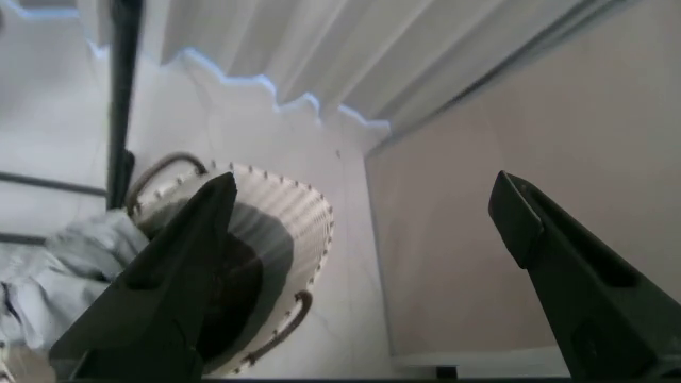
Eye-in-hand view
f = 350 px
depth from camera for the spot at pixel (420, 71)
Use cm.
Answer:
Close to 124.1 cm.
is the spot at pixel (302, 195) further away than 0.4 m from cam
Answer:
Yes.
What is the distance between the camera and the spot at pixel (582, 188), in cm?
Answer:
It's roughly 82.9 cm from the lens.
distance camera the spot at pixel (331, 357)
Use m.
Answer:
Looks like 1.067 m.
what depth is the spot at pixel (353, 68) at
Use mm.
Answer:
It's roughly 1199 mm from the lens.
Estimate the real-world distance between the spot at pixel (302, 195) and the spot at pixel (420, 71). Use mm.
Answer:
~768 mm
